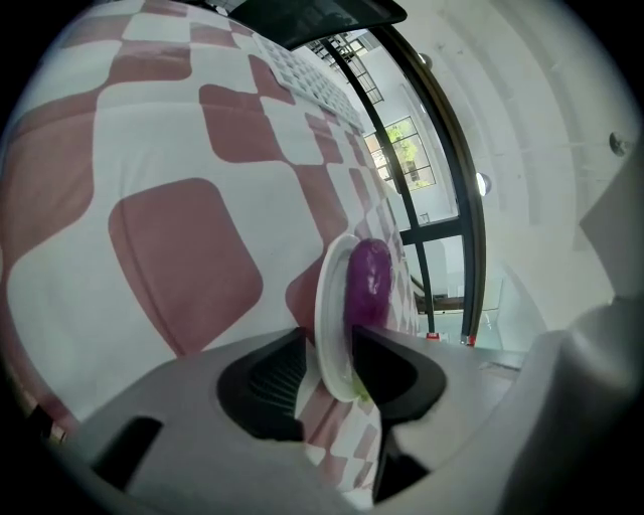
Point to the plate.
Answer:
[330, 302]

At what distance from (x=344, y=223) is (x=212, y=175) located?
13.7cm

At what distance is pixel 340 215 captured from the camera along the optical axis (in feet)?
0.56

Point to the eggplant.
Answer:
(367,281)

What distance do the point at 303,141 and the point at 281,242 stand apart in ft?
0.41

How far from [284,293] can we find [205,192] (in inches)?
3.12

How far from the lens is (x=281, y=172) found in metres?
0.12

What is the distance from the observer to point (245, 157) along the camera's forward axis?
9.1 centimetres

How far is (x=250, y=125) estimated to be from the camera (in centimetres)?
9.6

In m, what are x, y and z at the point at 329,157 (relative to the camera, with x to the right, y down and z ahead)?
(0.008, -0.132, 0.180)

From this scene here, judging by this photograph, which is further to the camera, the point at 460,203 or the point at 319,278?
the point at 460,203

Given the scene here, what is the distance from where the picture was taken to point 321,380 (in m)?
0.11

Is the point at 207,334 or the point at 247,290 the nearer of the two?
the point at 207,334

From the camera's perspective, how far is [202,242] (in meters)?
0.07

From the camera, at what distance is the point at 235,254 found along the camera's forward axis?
8.0cm

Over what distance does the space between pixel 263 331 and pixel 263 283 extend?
30mm

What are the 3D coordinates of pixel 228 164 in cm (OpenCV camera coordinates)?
(-6.2, -6.1, 8.2)

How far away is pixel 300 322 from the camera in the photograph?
0.10m

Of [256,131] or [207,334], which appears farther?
[256,131]
